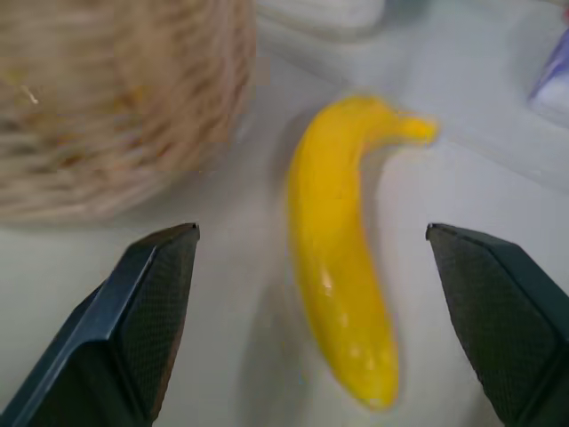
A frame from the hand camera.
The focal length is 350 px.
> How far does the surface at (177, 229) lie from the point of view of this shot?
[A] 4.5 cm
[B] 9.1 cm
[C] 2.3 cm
B
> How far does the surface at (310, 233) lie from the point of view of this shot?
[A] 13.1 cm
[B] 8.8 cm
A
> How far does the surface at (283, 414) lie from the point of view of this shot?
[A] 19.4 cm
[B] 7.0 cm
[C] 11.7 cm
C
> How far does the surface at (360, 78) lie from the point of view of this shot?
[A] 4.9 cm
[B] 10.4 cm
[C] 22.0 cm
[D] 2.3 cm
C
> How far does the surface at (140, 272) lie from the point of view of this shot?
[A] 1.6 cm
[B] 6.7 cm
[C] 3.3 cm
B
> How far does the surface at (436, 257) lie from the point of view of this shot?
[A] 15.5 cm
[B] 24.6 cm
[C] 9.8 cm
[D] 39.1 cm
C
